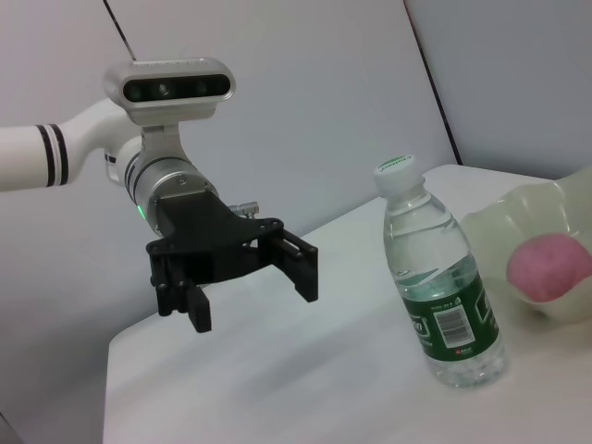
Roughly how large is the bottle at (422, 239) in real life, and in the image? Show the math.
Physical size ≈ 17.8 cm
Opposite edges: (391, 159), (478, 384)
Apparent size = √((478 − 391)² + (384 − 159)²) = 241 px
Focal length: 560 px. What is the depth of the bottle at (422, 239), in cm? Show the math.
Distance from the camera = focal length × physical size / apparent size = 560 × 17.8 / 241 = 41.4 cm
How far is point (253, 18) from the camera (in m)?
0.799
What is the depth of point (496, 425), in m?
0.377
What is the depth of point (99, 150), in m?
0.776
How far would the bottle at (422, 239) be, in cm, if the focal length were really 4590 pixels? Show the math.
Distance from the camera = focal length × physical size / apparent size = 4590 × 17.8 / 241 = 339.0 cm
